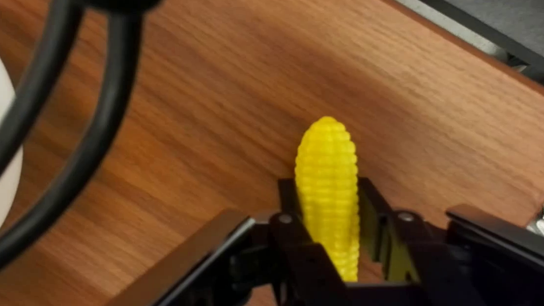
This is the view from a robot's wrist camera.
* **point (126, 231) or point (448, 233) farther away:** Point (126, 231)
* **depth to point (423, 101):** 7.2 inches
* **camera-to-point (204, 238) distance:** 4.4 inches
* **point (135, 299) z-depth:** 3.4 inches
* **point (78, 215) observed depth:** 7.8 inches
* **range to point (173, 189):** 7.5 inches
